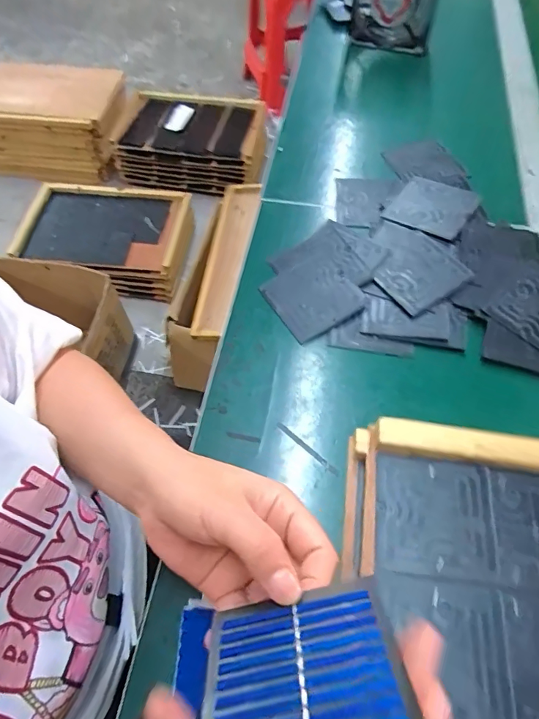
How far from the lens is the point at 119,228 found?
1.320m

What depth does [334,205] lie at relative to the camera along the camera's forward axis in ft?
1.655

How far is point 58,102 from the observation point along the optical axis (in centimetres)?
149.4

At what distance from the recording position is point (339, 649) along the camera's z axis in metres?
0.182

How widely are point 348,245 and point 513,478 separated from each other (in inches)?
10.33

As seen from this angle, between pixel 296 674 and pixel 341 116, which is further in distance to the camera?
pixel 341 116

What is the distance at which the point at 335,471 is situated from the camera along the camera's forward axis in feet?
1.150

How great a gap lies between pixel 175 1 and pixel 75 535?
2.505 metres

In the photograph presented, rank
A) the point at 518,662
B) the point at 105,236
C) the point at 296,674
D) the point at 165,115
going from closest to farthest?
the point at 296,674 < the point at 518,662 < the point at 105,236 < the point at 165,115

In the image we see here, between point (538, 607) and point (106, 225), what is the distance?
1.365 metres

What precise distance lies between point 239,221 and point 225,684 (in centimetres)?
109.4

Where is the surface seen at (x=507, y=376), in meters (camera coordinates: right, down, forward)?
(0.209, 0.015, 0.386)

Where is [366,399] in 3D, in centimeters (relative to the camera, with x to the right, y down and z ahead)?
(8.4, 3.5, 38.1)

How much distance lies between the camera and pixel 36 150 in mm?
1487

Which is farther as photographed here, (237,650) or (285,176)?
(285,176)

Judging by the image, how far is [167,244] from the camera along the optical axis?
4.119 feet

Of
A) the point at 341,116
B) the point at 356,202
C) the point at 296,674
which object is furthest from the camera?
the point at 341,116

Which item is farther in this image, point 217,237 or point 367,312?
point 217,237

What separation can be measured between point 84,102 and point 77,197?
409 millimetres

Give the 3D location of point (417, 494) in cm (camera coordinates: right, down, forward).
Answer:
(10.5, 9.6, 31.3)

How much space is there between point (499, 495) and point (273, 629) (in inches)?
7.82

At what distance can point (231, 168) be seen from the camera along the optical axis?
4.670 ft

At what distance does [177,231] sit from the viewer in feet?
4.281
